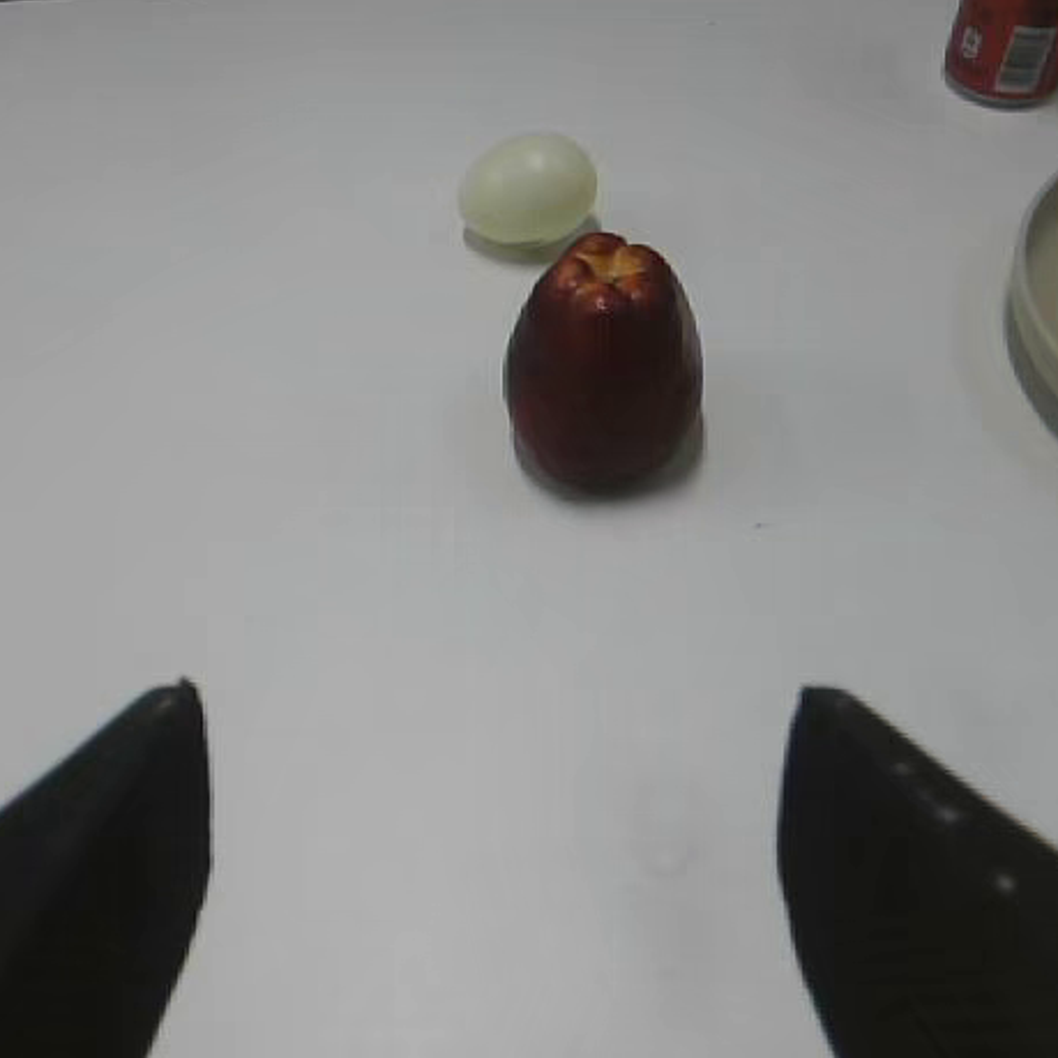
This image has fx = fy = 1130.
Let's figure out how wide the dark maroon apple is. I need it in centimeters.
6.7

